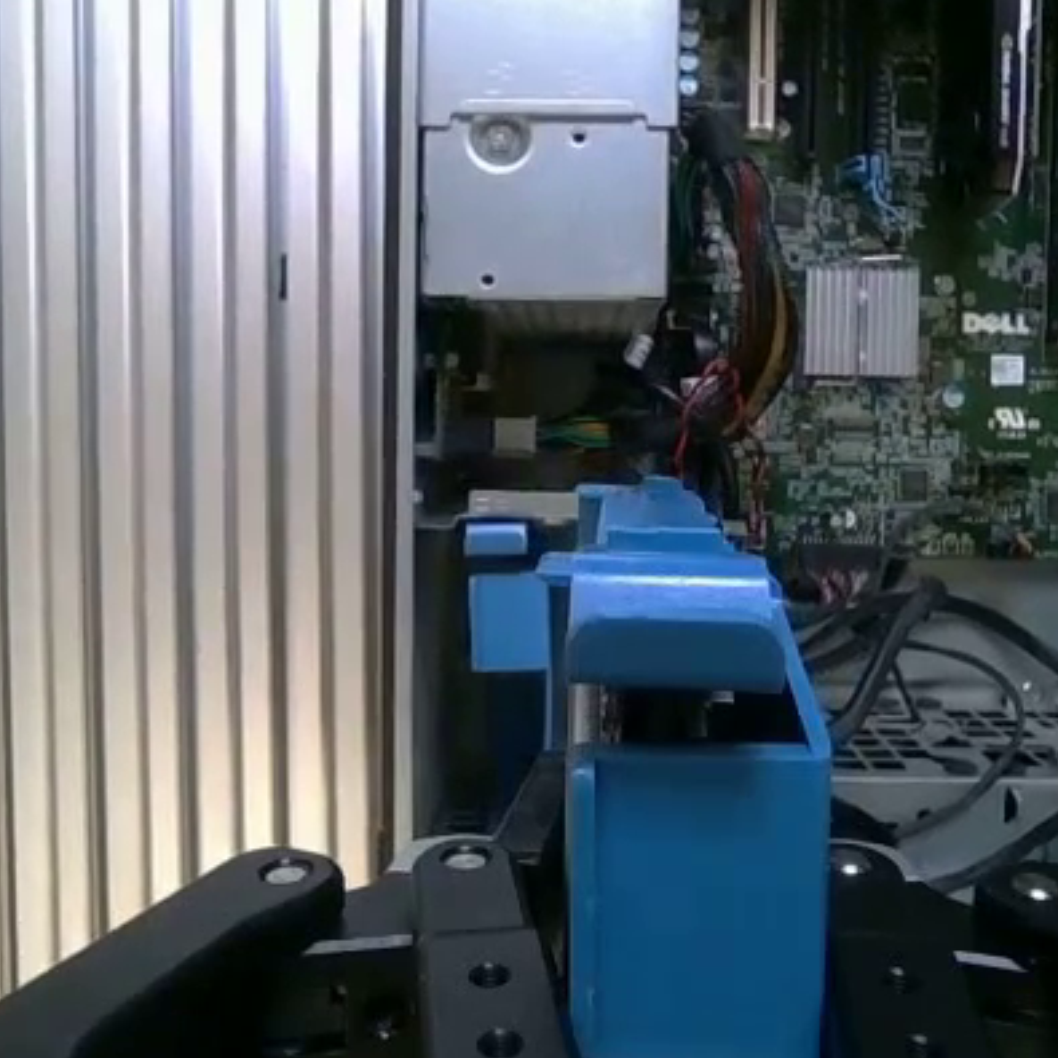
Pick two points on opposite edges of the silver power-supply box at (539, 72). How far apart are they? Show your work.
Real span ~ 6.4 cm
Opposite edges: (422, 70), (677, 76)
Span in the image = sqrt((677 - 422)**2 + (76 - 70)**2) = 255 px
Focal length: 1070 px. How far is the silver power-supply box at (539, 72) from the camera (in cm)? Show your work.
Distance from the camera = focal length * real span / span in the image = 1070 * 6.4 / 255 = 26.9 cm
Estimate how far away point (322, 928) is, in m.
0.11
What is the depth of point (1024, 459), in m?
0.42
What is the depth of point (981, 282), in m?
0.41
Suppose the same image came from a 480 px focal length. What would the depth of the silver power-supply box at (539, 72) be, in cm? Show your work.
Distance from the camera = focal length * real span / span in the image = 480 * 6.4 / 255 = 12.0 cm
